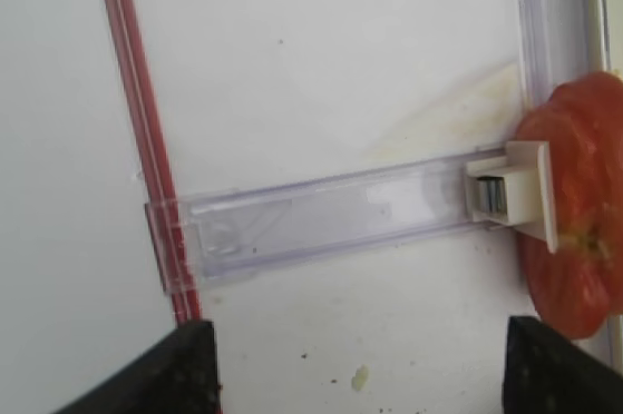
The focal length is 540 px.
In the wrist camera view, aligning the jaws with the upright tomato slices located at (591, 207) takes a move of 0.081 metres to the right and 0.008 metres up.
Depth-wise, along the approach, the upright tomato slices located at (591, 207) lies in front of the fingers by 0.077 metres.
